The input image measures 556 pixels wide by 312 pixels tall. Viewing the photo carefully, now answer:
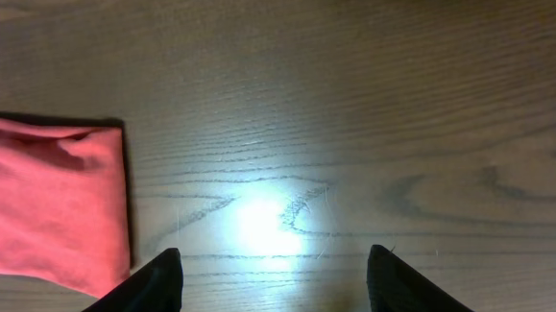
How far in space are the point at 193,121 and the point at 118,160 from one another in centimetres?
7.7

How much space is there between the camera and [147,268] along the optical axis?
0.252 ft

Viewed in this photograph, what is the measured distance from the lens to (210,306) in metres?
0.320

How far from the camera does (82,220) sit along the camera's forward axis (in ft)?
0.917

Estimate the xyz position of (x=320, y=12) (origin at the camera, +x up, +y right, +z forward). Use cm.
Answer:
(10.6, 3.1, 22.9)

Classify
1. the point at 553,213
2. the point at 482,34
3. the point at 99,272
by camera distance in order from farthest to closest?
the point at 99,272
the point at 553,213
the point at 482,34

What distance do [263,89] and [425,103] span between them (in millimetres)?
127

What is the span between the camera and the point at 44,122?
0.273 m

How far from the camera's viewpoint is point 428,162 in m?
0.256

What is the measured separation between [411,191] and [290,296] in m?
0.154

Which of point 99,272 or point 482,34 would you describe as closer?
point 482,34

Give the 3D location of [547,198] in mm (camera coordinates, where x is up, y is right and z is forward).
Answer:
(-35, 221, 256)

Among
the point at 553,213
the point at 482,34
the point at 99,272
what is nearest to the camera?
the point at 482,34

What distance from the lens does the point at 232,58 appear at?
0.244m

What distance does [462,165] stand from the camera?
254mm

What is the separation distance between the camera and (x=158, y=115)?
26.3 centimetres

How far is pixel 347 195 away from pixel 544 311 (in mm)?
216

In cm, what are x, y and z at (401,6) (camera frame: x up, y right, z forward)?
(10.7, 8.9, 22.3)

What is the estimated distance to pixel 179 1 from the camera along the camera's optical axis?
0.768ft

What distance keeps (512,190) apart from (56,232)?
0.401 m

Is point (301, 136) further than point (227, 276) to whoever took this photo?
No

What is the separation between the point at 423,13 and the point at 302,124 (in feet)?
0.386

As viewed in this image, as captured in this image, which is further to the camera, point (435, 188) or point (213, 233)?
point (213, 233)
